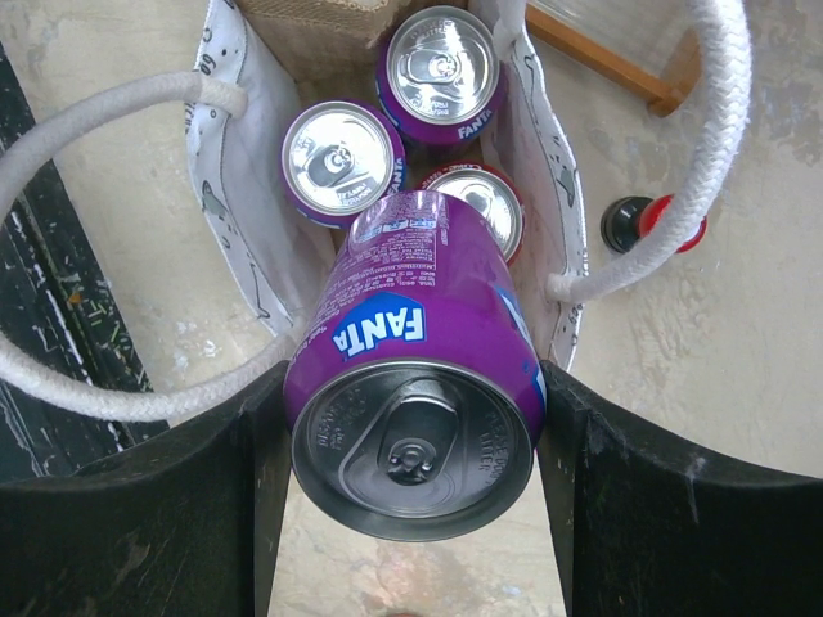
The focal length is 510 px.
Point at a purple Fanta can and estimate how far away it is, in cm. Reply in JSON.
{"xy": [416, 386], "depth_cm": 10.8}
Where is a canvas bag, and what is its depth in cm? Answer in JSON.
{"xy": [278, 253], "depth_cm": 26.6}
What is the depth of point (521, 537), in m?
0.40
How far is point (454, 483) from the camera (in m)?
0.12
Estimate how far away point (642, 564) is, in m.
0.07
